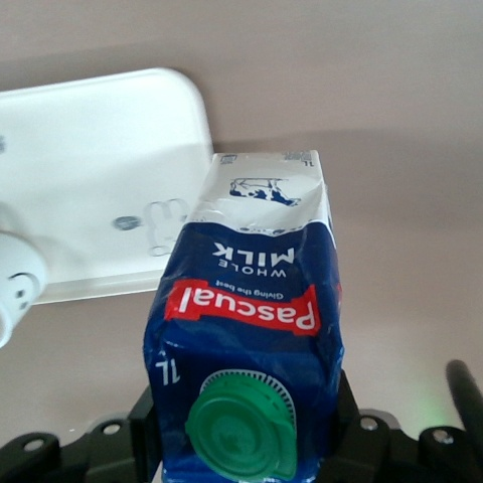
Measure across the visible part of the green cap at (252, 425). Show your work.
Real size: about 3.5 cm
Endpoints: (185, 427), (295, 424)
Size in pixels = sqrt((295 - 185)^2 + (427 - 424)^2) = 110 px
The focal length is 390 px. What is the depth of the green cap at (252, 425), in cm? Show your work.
Distance = focal length * real size / size in pixels = 390 * 3.5 / 110 = 12.4 cm
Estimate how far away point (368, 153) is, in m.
0.373
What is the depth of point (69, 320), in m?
0.466
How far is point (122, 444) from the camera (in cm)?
10.5
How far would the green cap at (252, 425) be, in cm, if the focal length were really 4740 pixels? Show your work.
Distance = focal length * real size / size in pixels = 4740 * 3.5 / 110 = 150.8 cm
